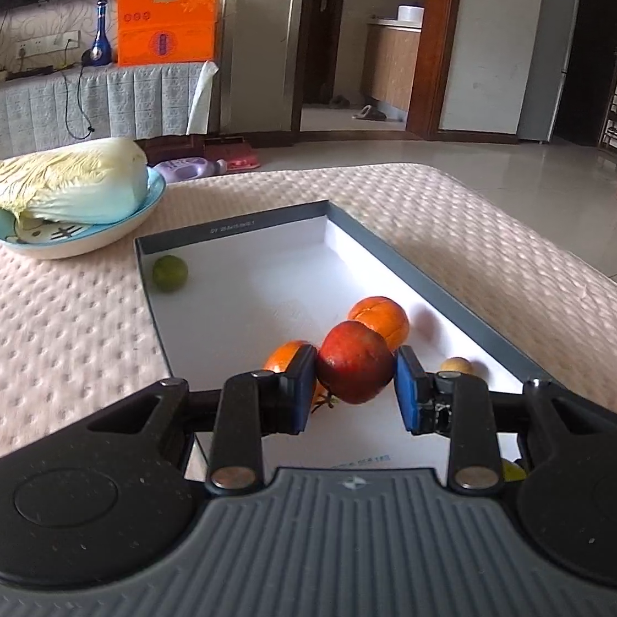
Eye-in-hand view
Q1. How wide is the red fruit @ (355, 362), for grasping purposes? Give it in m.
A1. I'd estimate 0.028 m.

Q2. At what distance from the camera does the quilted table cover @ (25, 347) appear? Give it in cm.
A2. I'd estimate 21.8 cm.

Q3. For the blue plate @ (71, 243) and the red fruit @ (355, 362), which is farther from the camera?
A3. The blue plate is farther.

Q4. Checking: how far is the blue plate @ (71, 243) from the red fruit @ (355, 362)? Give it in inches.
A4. I get 11.4 in.

